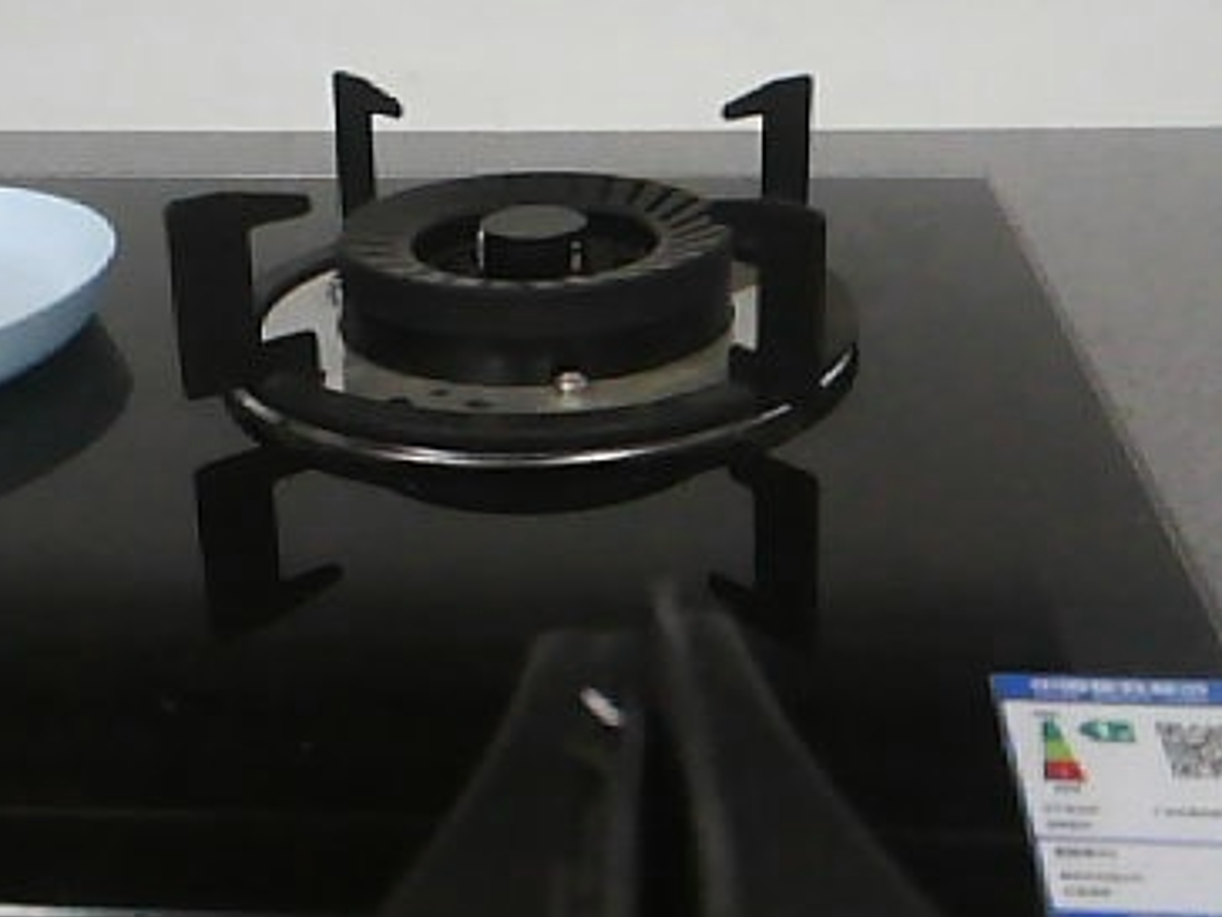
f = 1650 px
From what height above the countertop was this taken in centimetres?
17.5 centimetres
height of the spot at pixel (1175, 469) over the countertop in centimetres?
0.0 centimetres
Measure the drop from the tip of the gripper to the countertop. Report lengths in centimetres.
10.5 centimetres
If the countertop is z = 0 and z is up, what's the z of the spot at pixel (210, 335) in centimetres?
3.1 centimetres
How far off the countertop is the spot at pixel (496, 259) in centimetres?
3.4 centimetres
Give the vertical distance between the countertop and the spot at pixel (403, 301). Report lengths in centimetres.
3.3 centimetres
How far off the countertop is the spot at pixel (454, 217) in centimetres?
3.5 centimetres
